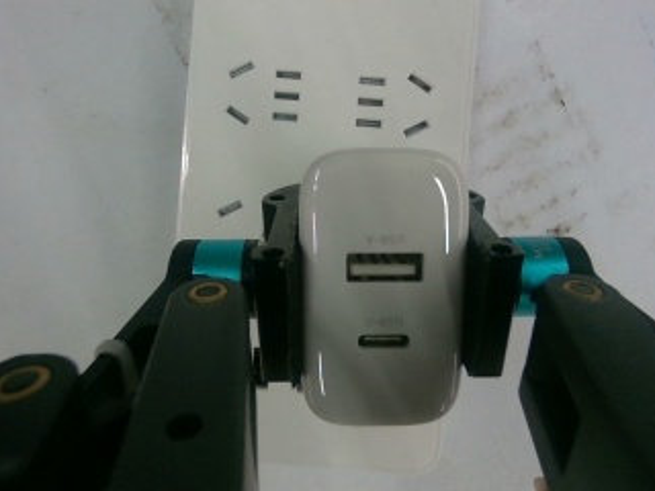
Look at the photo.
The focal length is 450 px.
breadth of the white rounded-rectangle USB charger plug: 3.3 cm
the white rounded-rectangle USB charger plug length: 6.0 cm
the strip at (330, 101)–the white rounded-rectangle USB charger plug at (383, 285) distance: 6.6 cm
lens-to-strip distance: 13.3 cm
